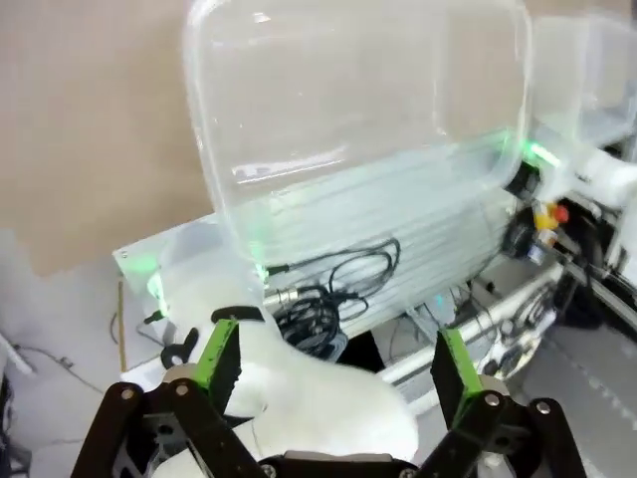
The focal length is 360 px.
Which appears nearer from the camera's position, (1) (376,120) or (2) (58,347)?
(1) (376,120)

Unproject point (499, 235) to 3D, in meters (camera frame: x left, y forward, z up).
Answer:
(-0.478, 0.877, 0.023)

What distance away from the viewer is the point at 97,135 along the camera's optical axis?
0.263m

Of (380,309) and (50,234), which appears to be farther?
(380,309)

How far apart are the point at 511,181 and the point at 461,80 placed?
367 mm

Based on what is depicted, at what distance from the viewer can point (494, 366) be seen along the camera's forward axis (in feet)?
3.420

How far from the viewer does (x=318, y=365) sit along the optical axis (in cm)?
32.8

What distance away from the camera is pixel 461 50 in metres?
0.373

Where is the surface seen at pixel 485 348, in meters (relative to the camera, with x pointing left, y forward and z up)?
(-0.490, 0.957, -0.305)

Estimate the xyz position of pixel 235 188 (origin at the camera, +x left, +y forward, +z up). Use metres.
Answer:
(0.082, 0.349, 0.055)

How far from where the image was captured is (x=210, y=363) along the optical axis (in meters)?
0.110

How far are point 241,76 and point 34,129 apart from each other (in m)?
0.194

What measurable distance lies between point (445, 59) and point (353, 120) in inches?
5.64

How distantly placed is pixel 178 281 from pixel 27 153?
251 mm

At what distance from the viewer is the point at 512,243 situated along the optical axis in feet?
2.950

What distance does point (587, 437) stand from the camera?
2145 mm

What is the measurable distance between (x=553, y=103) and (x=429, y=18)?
1.084ft

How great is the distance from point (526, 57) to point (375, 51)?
0.275 m

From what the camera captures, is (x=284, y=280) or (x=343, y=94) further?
(x=284, y=280)

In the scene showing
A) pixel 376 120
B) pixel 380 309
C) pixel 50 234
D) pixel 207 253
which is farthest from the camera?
pixel 380 309

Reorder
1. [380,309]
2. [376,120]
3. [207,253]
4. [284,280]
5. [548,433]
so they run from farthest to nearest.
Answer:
[380,309]
[284,280]
[207,253]
[376,120]
[548,433]

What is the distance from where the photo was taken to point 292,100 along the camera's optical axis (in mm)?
326

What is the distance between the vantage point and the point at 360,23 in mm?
310
